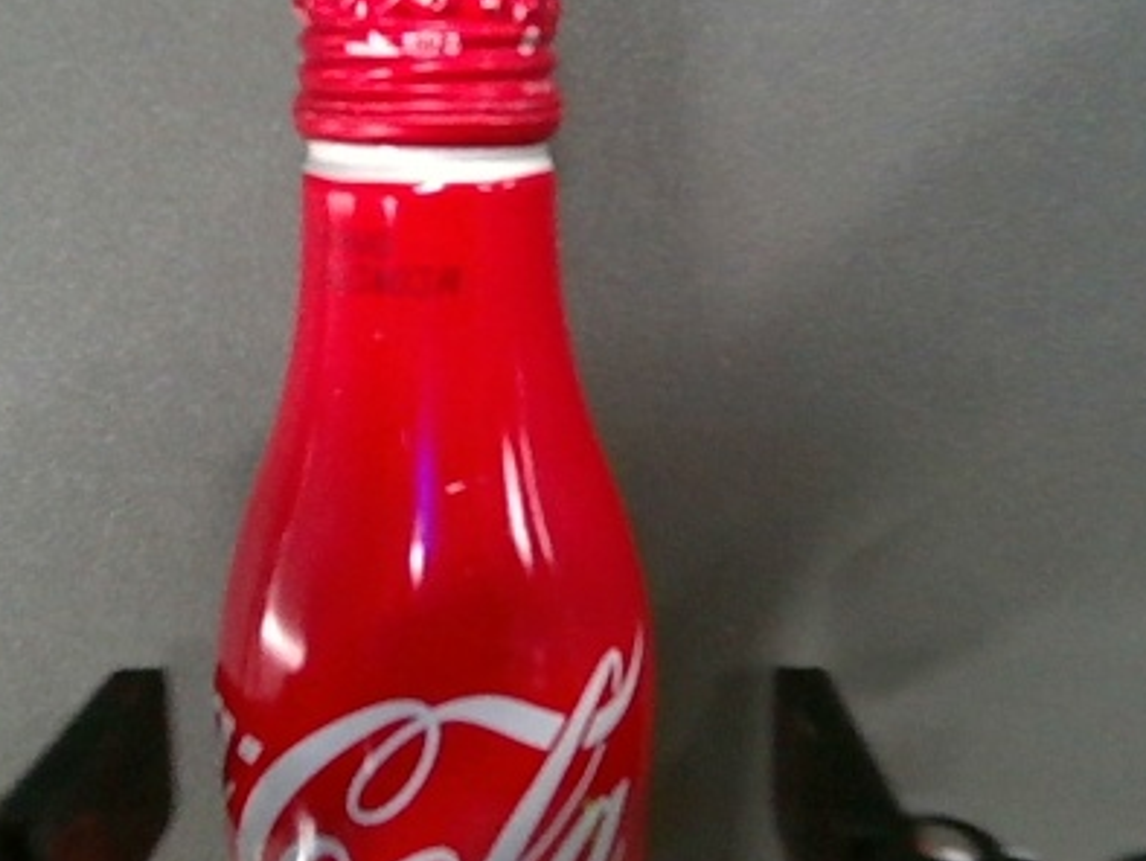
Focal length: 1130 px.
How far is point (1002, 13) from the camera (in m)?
0.14
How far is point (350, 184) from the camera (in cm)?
10.8
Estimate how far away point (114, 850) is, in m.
0.12
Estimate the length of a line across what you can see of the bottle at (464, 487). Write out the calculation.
Physical size ≈ 3.8 cm
Edges: (254, 487), (615, 487)
Size in pixels = 615 - 254 = 361 px
